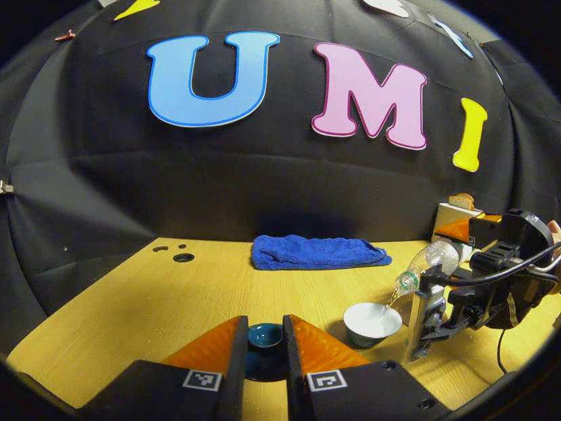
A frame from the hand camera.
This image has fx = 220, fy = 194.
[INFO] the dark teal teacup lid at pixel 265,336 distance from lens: 114 millimeters
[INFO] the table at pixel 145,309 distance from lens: 261 millimeters
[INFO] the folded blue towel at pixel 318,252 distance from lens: 523 millimeters
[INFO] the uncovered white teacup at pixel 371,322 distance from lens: 231 millimeters
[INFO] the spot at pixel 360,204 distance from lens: 571 millimeters
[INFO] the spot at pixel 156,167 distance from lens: 457 millimeters
